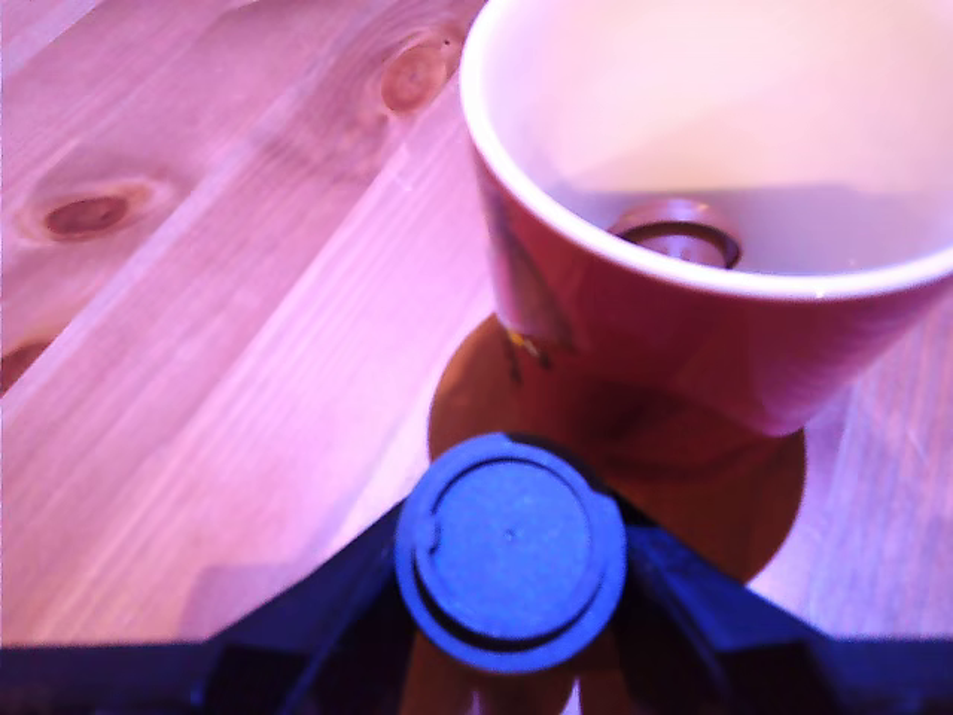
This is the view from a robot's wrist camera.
1. the coffee capsule @ [508, 548] how wide
Answer in cm. Roughly is fine. Answer in a sentence.
The physical width of the coffee capsule @ [508, 548] comes out to 3 cm.
